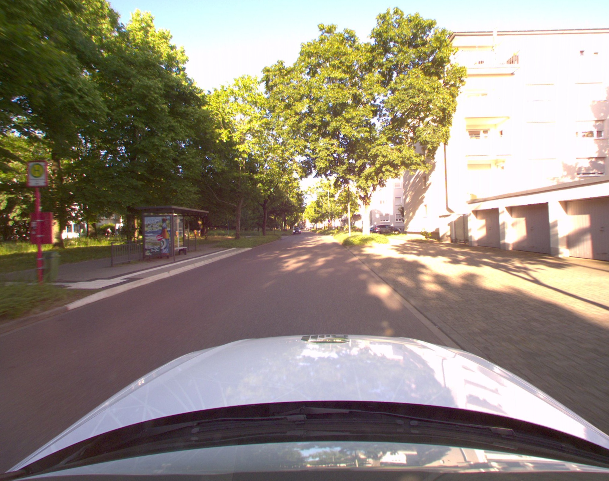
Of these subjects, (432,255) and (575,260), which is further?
(432,255)

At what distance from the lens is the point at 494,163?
21376 millimetres

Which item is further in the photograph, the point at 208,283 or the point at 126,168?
the point at 126,168

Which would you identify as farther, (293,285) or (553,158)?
(553,158)

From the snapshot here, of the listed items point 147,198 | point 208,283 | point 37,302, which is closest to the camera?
point 37,302

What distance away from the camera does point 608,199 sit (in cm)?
793

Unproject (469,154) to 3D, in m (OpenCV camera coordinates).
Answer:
(11.96, -6.15, 19.86)

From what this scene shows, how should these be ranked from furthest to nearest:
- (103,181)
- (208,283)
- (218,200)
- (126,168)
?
(218,200)
(126,168)
(103,181)
(208,283)

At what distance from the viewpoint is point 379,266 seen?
10322 mm

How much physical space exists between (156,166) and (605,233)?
801 inches

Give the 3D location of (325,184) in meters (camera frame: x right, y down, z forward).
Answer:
(5.16, -12.88, 66.35)

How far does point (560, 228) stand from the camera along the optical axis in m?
9.47

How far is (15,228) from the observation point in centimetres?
4249

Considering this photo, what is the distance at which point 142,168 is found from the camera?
57.0 feet

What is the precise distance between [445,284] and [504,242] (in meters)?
8.14

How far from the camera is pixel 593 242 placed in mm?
8518

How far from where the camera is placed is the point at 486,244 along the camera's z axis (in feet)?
47.0

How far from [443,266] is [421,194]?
808 inches

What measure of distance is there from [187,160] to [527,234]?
1875 centimetres

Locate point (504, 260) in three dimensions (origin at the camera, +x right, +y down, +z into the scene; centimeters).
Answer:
(685, 67, 947)

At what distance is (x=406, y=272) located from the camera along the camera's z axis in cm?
857

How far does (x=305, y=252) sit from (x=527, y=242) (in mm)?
10410

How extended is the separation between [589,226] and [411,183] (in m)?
22.3
